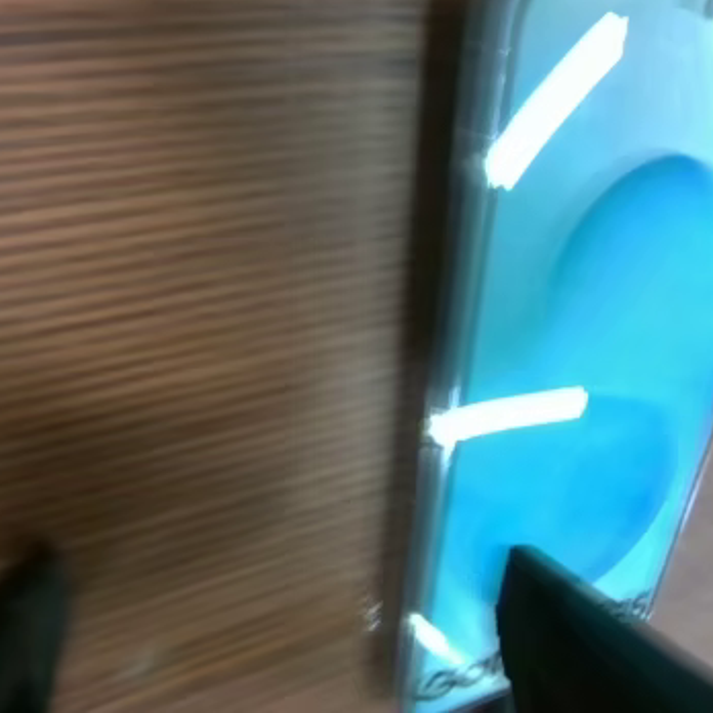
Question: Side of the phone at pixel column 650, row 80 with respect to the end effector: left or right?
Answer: right

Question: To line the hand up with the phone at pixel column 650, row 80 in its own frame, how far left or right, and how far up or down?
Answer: 5.1 cm right and 6.5 cm up

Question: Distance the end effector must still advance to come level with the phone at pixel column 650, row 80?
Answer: roughly 2.7 cm

